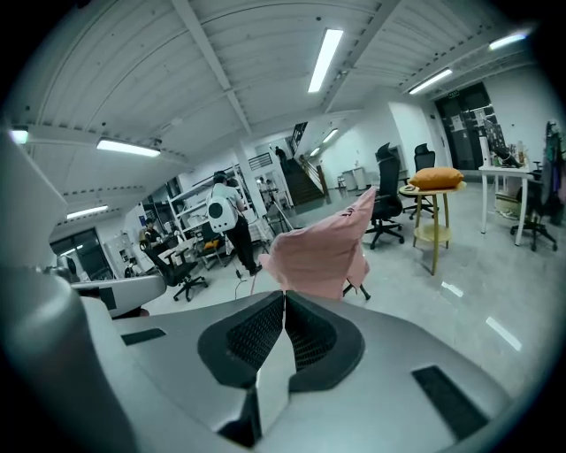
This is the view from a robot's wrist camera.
<question>What's the range from the camera to the pink chair at 323,251? Reply in plain English.</question>
<answer>Roughly 1.5 feet.</answer>
<question>What's the range from the camera to the spot at 187,245? Reply in plain English.</question>
<answer>Roughly 8.3 feet.</answer>
<question>What's the range from the camera to the spot at 182,289? Reply in plain English.</question>
<answer>Roughly 5.9 feet.</answer>
<question>What's the range from the camera to the spot at 377,119? Reply in plain English.</question>
<answer>Roughly 8.1 feet.</answer>
